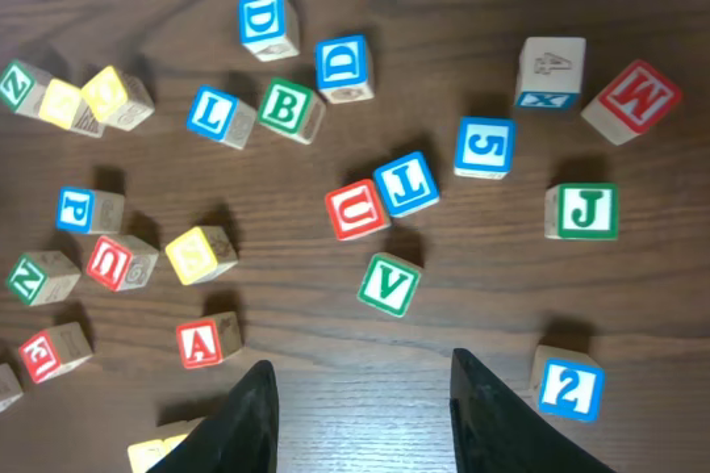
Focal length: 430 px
Prompt: In a mirrored copy of this image, which would be further right, the block seen at (639, 97) or the red-faced cube seen at (359, 217)?
Response: the red-faced cube

Prompt: If you walked around to the far side and faced the camera, would the block seen at (639, 97) be on your left or right relative to the red-faced cube seen at (359, 217)?
Response: left

